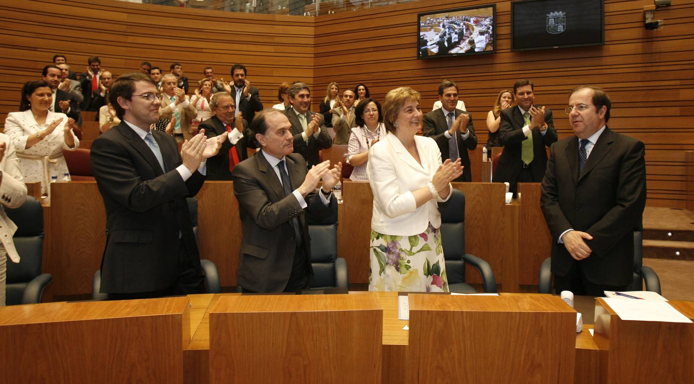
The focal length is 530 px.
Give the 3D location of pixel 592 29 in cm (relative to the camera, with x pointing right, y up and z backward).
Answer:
(334, 222, -718)

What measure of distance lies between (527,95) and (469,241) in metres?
1.62

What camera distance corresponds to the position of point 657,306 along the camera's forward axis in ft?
5.08

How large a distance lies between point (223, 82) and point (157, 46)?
3.27 m

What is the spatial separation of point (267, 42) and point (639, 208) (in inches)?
329

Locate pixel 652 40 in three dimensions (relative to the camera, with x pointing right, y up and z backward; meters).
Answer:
(4.03, 2.00, -6.95)

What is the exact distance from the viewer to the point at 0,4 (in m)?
8.19

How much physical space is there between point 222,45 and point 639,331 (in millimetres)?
9252

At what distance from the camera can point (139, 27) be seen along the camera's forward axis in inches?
361

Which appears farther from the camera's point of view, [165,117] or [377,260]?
[165,117]

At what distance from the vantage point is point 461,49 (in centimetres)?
814

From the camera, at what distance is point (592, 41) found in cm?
720

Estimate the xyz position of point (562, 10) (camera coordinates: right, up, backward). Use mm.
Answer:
(2982, 2517, -7297)

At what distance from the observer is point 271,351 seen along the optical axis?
140 centimetres

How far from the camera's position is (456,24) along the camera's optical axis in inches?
319

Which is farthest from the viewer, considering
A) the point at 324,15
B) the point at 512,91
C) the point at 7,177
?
the point at 324,15

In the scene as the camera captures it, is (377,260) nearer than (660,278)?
Yes

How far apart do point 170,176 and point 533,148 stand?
3.25m

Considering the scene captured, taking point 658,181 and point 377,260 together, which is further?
point 658,181

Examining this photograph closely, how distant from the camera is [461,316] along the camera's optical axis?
1.41m

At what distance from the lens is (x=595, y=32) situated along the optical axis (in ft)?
23.5

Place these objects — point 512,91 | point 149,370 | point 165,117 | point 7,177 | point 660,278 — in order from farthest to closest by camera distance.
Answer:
1. point 512,91
2. point 165,117
3. point 660,278
4. point 7,177
5. point 149,370

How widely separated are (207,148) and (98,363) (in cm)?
113
